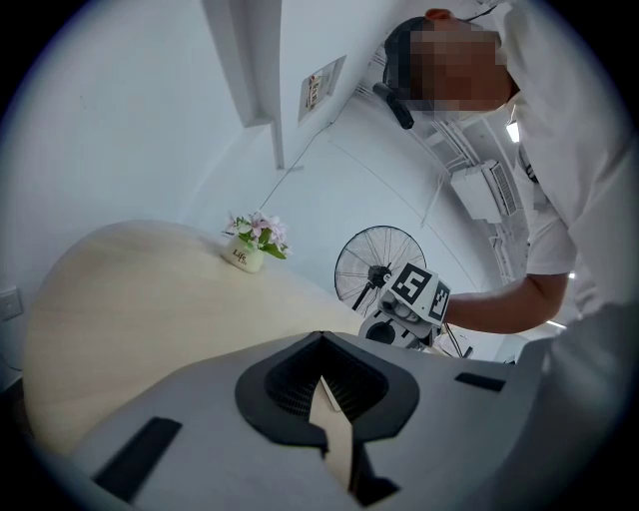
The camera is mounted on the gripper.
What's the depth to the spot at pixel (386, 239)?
~1122 millimetres
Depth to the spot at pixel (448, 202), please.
~1949 millimetres
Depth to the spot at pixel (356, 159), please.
~1659 millimetres
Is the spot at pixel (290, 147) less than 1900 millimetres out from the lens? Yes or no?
yes
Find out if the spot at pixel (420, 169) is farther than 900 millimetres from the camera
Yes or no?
yes
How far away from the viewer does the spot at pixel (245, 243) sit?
~403 millimetres
